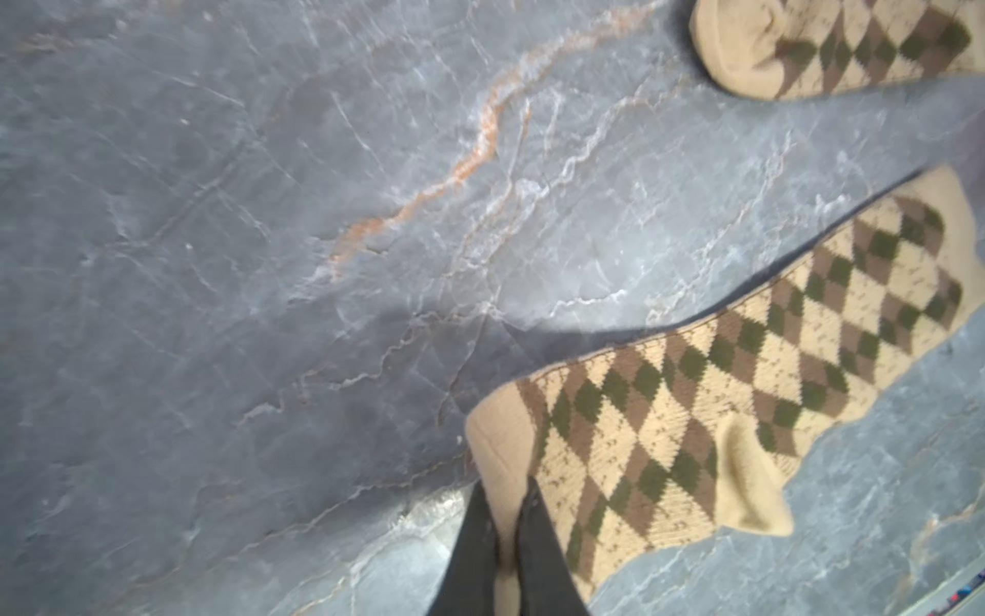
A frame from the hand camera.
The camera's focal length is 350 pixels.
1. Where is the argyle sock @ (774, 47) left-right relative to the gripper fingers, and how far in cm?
12.3 centimeters to the right
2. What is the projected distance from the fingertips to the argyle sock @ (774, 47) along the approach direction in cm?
12.2 centimeters
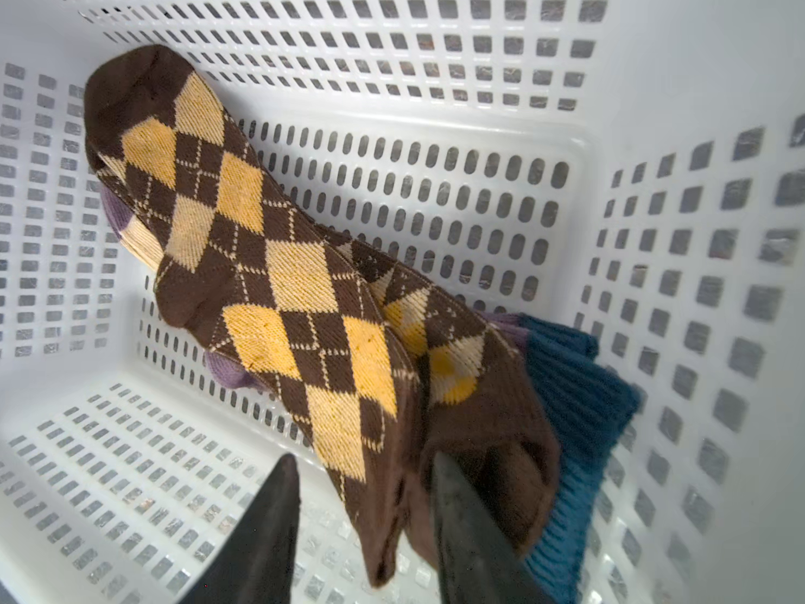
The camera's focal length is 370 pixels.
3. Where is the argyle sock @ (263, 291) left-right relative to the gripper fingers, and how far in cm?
4.5 centimeters to the left
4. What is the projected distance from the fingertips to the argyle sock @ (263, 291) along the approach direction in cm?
8.0 centimeters
